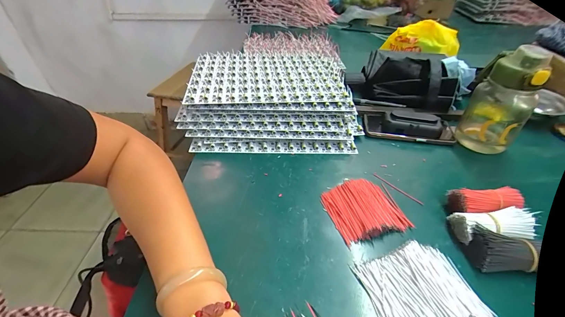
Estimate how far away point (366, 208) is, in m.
0.36
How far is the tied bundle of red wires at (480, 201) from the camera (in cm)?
36.3
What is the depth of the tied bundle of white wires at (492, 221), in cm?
33.6
